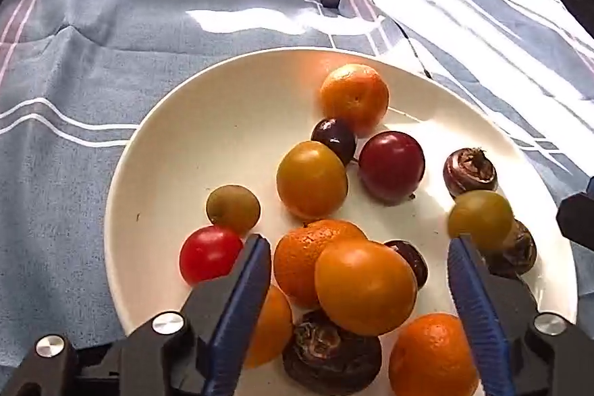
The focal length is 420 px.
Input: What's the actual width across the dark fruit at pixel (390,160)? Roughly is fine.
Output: Roughly 0.04 metres.
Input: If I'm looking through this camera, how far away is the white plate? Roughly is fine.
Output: Roughly 0.24 metres.
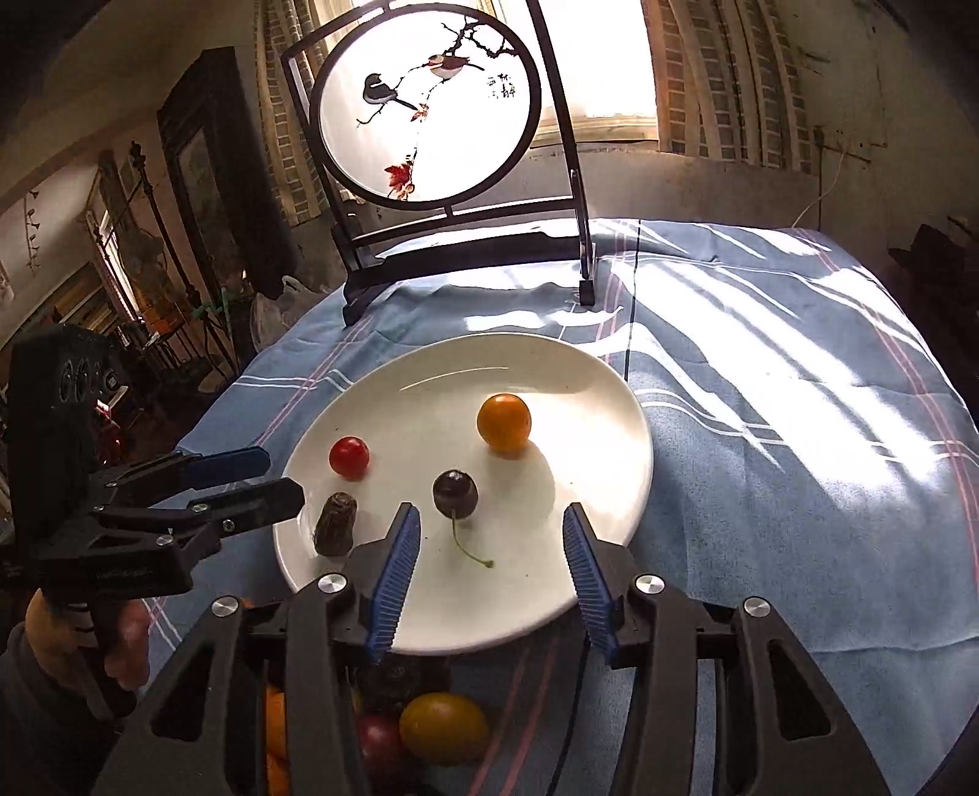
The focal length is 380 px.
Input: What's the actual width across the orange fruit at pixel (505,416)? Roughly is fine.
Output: Roughly 0.04 metres.
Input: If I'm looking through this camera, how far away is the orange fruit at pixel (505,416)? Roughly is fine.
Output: Roughly 0.24 metres.
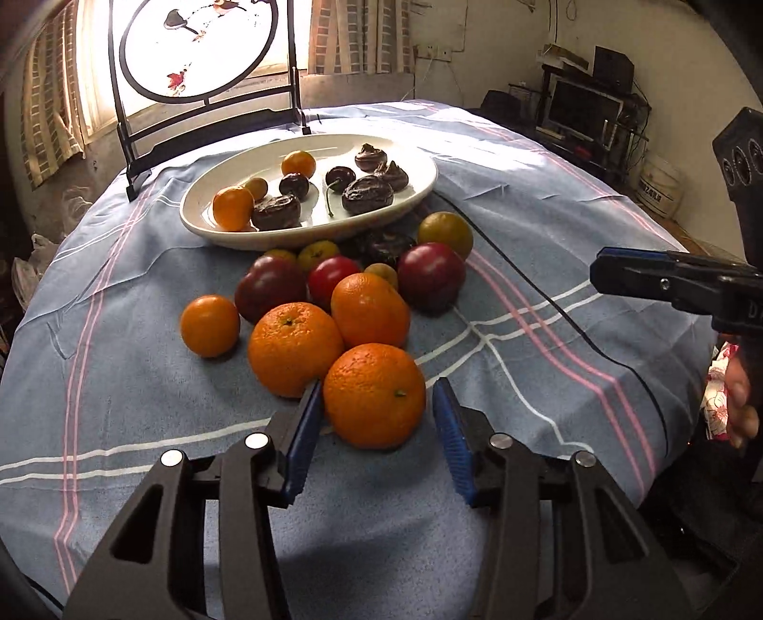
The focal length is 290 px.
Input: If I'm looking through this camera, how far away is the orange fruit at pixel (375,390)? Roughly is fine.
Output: Roughly 0.10 metres.
